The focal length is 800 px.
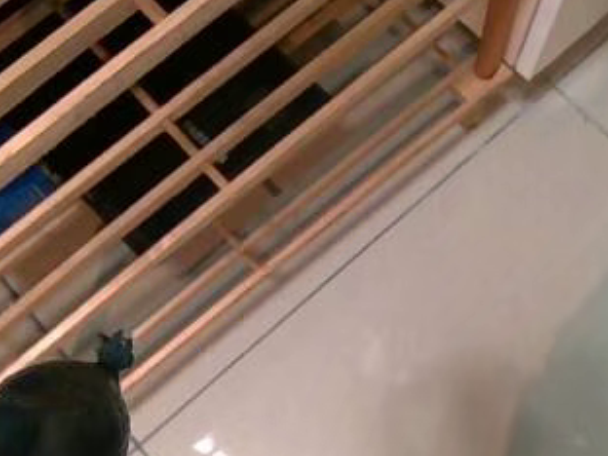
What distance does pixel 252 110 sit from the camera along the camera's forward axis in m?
0.586

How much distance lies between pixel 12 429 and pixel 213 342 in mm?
720

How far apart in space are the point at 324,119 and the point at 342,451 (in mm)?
337

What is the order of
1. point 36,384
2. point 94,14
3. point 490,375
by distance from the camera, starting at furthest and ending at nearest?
point 490,375 → point 94,14 → point 36,384

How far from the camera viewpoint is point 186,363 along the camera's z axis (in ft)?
2.551

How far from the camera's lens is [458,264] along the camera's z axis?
78.1 cm

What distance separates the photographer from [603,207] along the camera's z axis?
2.597 feet

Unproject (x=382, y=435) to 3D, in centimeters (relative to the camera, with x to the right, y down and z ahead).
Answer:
(7.4, 19.6, 73.5)

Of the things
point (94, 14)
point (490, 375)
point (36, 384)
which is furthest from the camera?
point (490, 375)

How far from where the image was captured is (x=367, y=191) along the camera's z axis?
2.640 feet

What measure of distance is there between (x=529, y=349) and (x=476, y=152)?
8.19 inches

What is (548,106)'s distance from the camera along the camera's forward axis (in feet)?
2.734

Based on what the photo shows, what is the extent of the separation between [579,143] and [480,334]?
225mm

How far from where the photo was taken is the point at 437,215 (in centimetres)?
80.0

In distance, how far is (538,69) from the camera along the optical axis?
768 millimetres

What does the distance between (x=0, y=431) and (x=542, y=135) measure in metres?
0.807

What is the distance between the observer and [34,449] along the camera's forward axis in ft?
0.227

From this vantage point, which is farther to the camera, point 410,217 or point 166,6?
point 410,217

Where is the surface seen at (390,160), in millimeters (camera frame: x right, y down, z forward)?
(88, -66, 824)

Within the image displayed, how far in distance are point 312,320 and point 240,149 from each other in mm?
227

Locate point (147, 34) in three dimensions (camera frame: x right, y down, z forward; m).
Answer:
(-0.072, -0.087, 0.376)

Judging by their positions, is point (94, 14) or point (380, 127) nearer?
point (94, 14)
